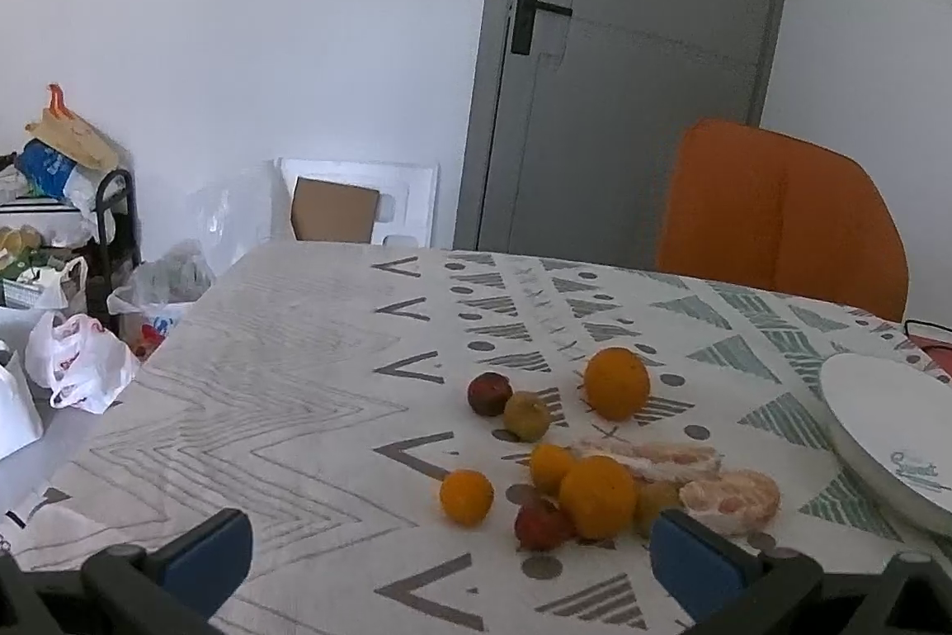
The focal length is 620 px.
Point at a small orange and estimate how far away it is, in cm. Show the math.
Pixel: (466, 494)
Opposite edges: (453, 520), (478, 471)
Span in pixels = sqrt((478 - 453)^2 + (520 - 471)^2) = 55 px
Real span: about 2.5 cm
Distance = focal length * real span / span in pixels = 620 * 2.5 / 55 = 28.2 cm
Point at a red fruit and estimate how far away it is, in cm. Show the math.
Pixel: (544, 527)
Opposite edges: (516, 538), (565, 513)
Span in pixels = sqrt((565 - 516)^2 + (538 - 513)^2) = 55 px
Real span: about 2.5 cm
Distance = focal length * real span / span in pixels = 620 * 2.5 / 55 = 28.2 cm
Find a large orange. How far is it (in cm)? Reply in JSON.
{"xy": [599, 494], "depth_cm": 27.1}
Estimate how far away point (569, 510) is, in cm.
27.4
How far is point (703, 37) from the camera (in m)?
1.512
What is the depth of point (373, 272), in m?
0.519
